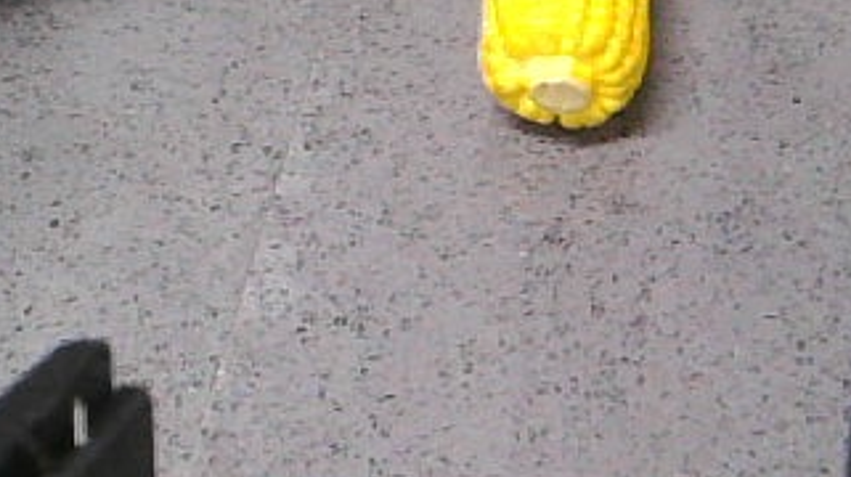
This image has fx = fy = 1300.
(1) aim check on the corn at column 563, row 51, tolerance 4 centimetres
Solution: nope
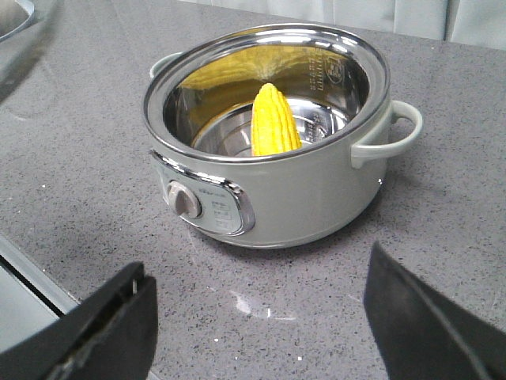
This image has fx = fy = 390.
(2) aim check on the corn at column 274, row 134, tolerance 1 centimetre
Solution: nope
